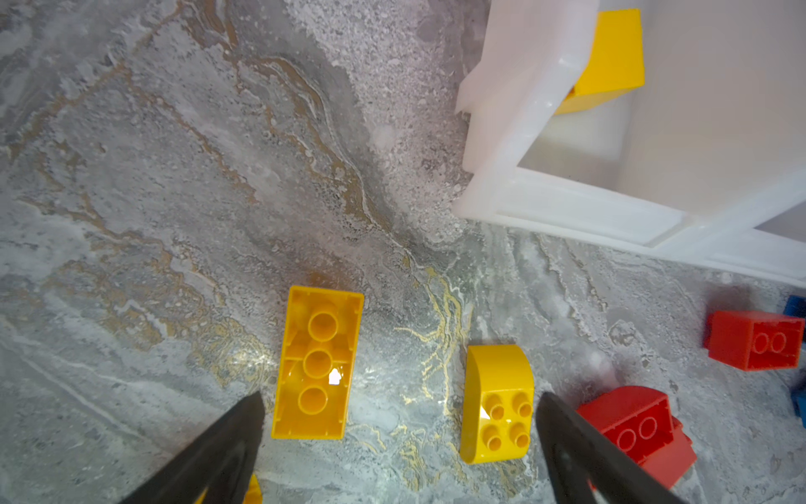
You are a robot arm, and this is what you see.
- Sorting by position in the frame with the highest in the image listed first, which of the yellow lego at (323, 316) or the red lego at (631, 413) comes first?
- the yellow lego
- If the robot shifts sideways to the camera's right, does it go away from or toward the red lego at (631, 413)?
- toward
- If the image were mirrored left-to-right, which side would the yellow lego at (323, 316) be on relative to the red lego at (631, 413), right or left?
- right
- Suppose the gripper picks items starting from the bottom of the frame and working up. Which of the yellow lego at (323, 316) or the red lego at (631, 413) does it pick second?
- the yellow lego
